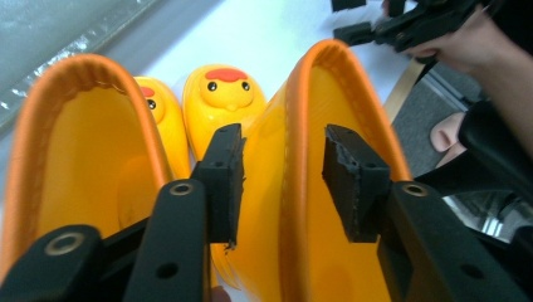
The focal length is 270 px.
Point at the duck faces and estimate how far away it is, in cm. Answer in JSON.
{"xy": [226, 88], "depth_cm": 23.2}
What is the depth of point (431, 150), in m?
1.23
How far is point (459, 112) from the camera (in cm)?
125.6
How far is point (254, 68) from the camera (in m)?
0.30
